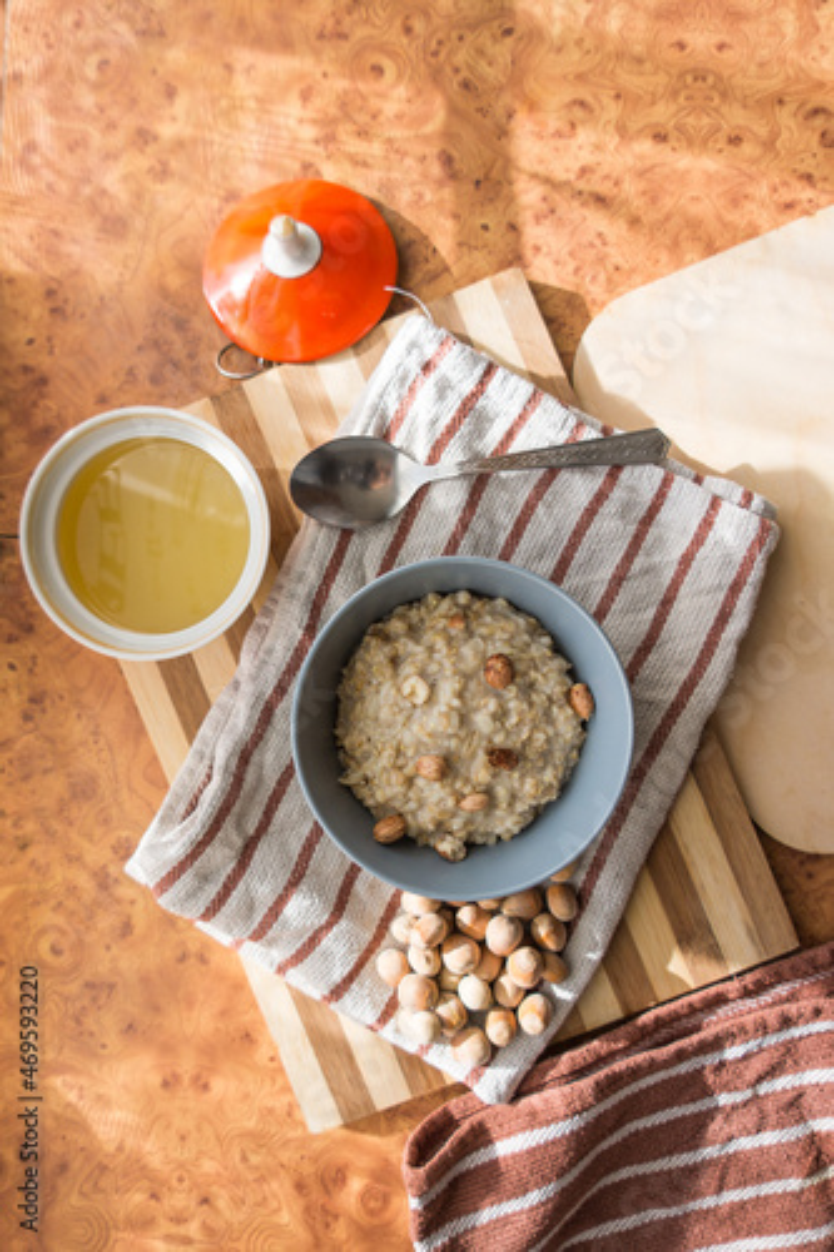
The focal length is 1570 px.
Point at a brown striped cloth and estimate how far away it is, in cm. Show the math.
Pixel: (542, 527)
Edges: (249, 947), (632, 466)
Size in the image = sqrt((632 - 249)**2 + (947 - 466)**2) = 615 px
Physical size ~ 31.3 cm
Depth = focal length * physical size / size in the image = 1570 * 31.3 / 615 = 79.9 cm
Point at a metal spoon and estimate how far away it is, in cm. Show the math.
Pixel: (396, 477)
Edges: (291, 492), (667, 441)
Size in the image = sqrt((667 - 291)**2 + (492 - 441)**2) = 379 px
Physical size ~ 19.1 cm
Depth = focal length * physical size / size in the image = 1570 * 19.1 / 379 = 79.1 cm
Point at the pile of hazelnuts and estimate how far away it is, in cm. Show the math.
Pixel: (479, 967)
Edges: (396, 1020), (577, 907)
Size in the image = sqrt((577 - 396)**2 + (1020 - 907)**2) = 213 px
Physical size ~ 10.8 cm
Depth = focal length * physical size / size in the image = 1570 * 10.8 / 213 = 79.6 cm
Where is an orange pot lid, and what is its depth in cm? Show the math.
Pixel: (299, 271)
Edges: (214, 314), (386, 229)
Size in the image = sqrt((386 - 214)**2 + (314 - 229)**2) = 192 px
Physical size ~ 10.1 cm
Depth = focal length * physical size / size in the image = 1570 * 10.1 / 192 = 82.6 cm
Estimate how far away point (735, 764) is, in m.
0.818
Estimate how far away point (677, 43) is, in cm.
84.7
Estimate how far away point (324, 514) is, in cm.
79.4
